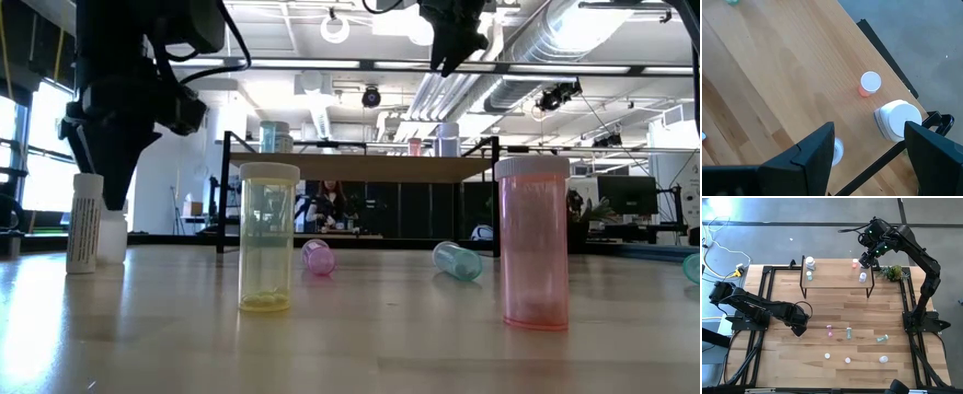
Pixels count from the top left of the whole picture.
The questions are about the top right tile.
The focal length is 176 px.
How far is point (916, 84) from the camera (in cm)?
130.4
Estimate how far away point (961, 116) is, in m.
1.291
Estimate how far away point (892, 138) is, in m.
0.222
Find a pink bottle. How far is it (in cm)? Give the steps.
Position in the image: (869, 83)
Endpoints: (861, 76), (876, 91)
Size in pixels = √((876 - 861)² + (91 - 76)²) = 21 px
Physical size ≈ 2.7 cm
Distance from the camera = focal length · physical size / size in pixels = 176 · 2.7 / 21 = 22.6 cm
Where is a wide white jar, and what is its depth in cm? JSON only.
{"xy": [898, 119], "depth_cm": 20.0}
